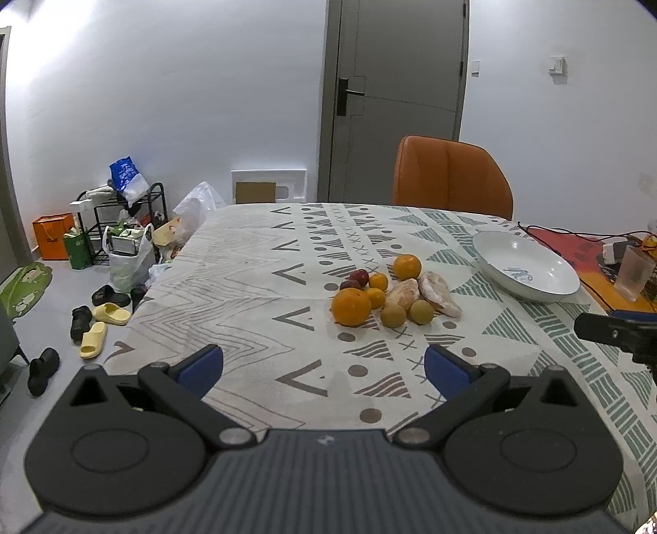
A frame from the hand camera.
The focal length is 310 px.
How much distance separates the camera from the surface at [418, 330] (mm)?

It's roughly 319 millimeters from the lens.

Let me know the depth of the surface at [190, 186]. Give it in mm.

The camera is 1714 millimeters from the surface at [190, 186].

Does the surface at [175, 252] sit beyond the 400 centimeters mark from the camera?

no

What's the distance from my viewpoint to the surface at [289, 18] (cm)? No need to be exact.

Looks like 125 centimeters.

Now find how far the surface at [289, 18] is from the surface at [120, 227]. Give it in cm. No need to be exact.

Best guess: 155 centimeters.

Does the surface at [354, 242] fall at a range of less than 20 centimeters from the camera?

no

